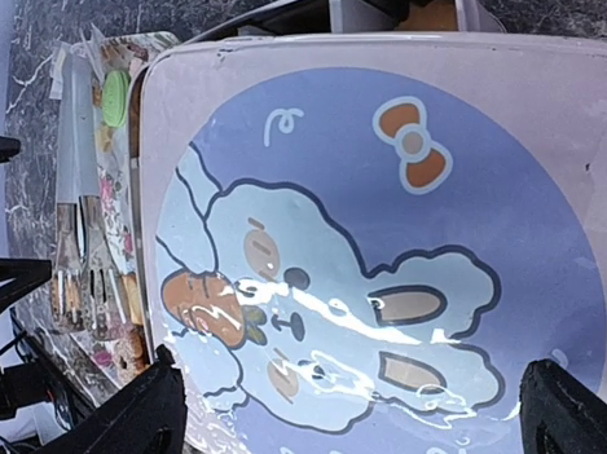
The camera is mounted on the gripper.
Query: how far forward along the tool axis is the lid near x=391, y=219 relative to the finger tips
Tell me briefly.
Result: About 36 mm, forward only.
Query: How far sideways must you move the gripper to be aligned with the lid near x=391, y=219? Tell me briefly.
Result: Just about 10 mm to the right.
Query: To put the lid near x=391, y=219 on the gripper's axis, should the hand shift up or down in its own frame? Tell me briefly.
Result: It's up.
